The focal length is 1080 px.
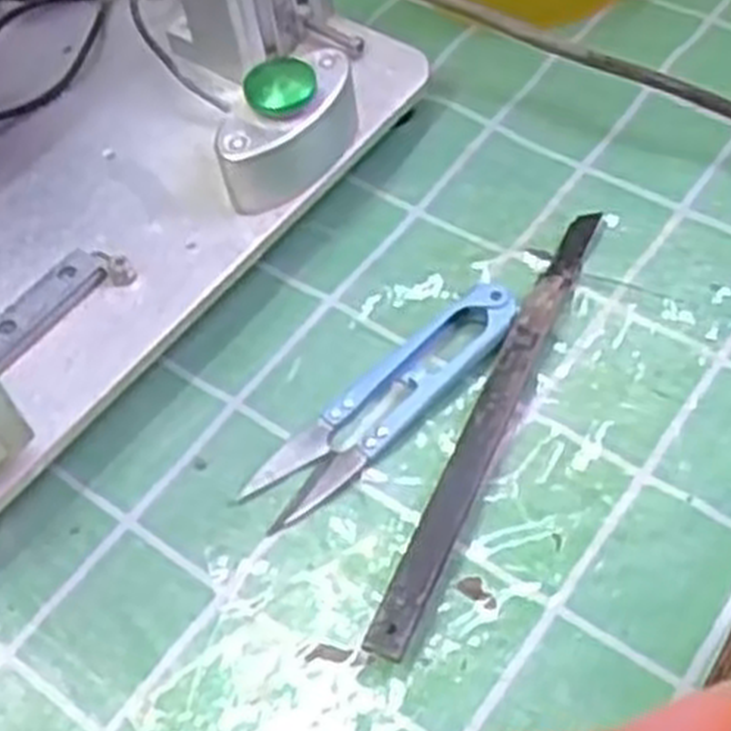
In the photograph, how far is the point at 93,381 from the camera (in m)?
0.324

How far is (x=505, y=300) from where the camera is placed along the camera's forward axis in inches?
13.35

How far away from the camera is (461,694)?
28.0cm

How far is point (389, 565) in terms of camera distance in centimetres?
30.4

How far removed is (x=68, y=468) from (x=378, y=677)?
0.116 meters

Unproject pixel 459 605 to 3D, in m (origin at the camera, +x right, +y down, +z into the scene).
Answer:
(0.026, 0.065, 0.294)

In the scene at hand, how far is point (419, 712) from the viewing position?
278mm

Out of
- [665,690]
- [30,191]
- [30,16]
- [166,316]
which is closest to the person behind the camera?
[665,690]

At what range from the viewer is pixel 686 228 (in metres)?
0.359

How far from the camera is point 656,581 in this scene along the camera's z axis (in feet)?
0.958

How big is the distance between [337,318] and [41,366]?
0.093 meters

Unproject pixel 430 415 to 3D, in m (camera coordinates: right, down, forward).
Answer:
(0.020, 0.015, 0.327)

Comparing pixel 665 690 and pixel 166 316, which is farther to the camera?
pixel 166 316

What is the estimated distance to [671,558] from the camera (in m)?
0.295

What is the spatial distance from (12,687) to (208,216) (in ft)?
0.507

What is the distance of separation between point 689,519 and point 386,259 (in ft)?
0.431

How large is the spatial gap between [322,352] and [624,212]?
11.4cm

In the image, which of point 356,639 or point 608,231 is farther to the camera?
point 608,231

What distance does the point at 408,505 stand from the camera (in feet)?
1.031

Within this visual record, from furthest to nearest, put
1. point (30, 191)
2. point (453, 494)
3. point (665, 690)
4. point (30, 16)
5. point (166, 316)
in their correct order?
point (30, 16)
point (30, 191)
point (166, 316)
point (453, 494)
point (665, 690)

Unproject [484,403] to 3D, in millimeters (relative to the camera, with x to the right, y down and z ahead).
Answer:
(35, 11, 320)

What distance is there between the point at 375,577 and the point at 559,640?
0.053 meters

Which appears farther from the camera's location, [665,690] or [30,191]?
[30,191]
